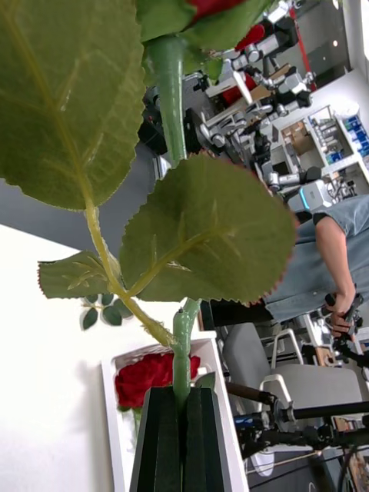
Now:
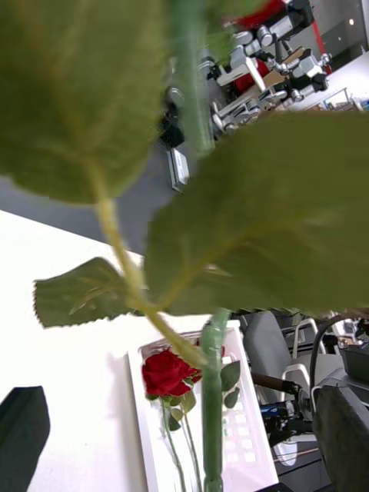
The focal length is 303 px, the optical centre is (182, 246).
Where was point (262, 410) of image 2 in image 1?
[237, 421]
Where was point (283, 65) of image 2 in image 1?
[269, 81]
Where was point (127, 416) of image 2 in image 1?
[98, 428]
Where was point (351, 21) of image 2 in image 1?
[335, 43]
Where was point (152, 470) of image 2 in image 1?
[121, 484]
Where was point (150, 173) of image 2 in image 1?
[135, 180]
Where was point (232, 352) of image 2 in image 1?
[208, 363]
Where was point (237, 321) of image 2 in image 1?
[214, 332]
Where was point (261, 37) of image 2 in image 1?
[248, 53]
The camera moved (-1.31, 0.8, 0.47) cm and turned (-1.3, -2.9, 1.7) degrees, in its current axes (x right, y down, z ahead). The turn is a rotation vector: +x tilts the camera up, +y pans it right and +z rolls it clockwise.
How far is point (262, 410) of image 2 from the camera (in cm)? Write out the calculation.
In image 1: (237, 421)
Lens distortion: small
Without the rotation = (237, 421) rotated by (1.3, 2.9, -1.7) degrees = (257, 412)
Shift in x = 257 - 262 = -5 px, too small to triangulate
Depth by eye: about 100.0 cm
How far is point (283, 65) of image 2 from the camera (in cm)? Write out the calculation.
In image 1: (269, 81)
Lens distortion: small
Without the rotation = (269, 81) rotated by (1.3, 2.9, -1.7) degrees = (282, 66)
Shift in x = 282 - 283 = -1 px, too small to triangulate
Depth by eye: about 335.5 cm
